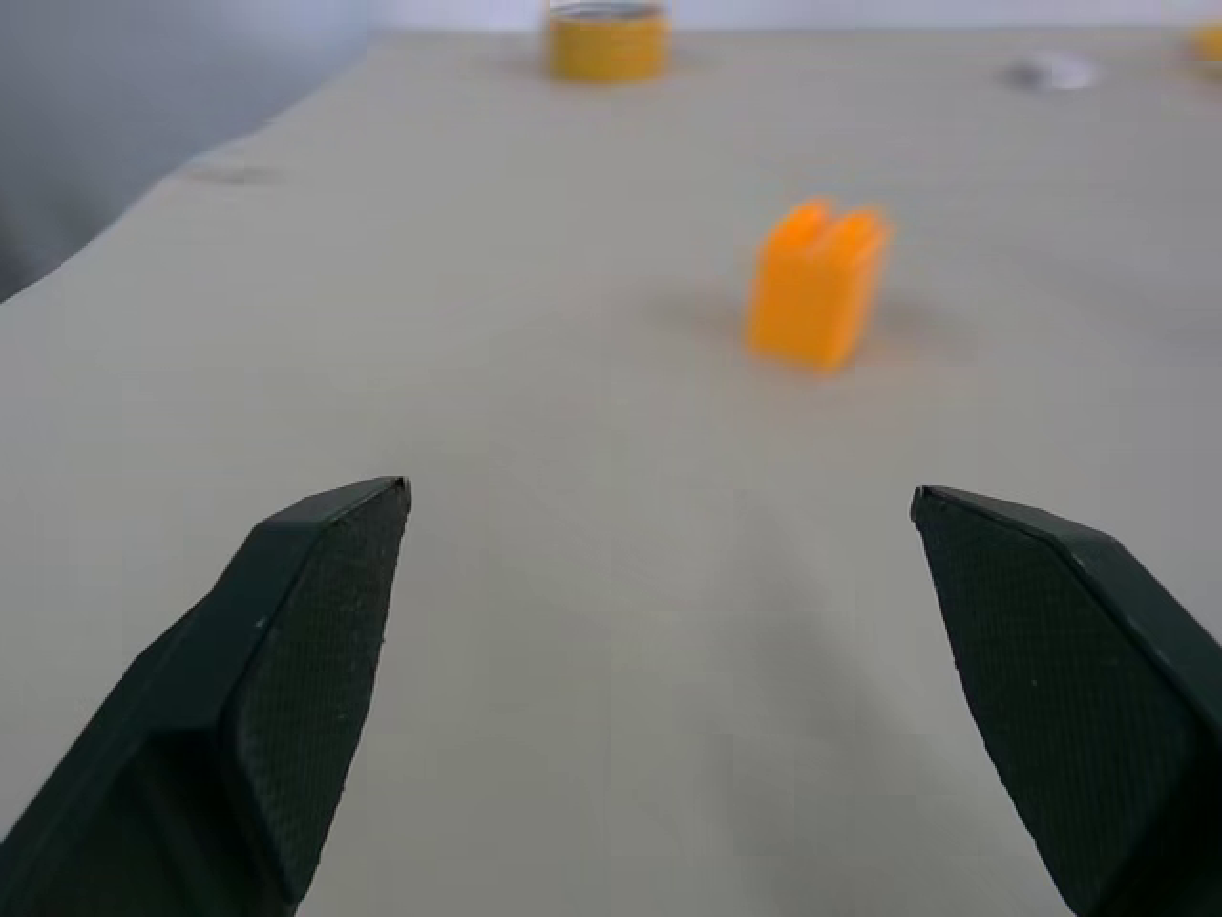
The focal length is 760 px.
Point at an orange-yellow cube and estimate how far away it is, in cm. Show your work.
Position in the image: (820, 281)
Edge pixels: (799, 366), (830, 208)
Size in the image = sqrt((830 - 799)^2 + (366 - 208)^2) = 161 px
Real size ≈ 5.2 cm
Depth = focal length * real size / size in the image = 760 * 5.2 / 161 = 24.5 cm
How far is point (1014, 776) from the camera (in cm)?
7.8
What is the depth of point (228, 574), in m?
0.07
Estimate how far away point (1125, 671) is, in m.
0.06
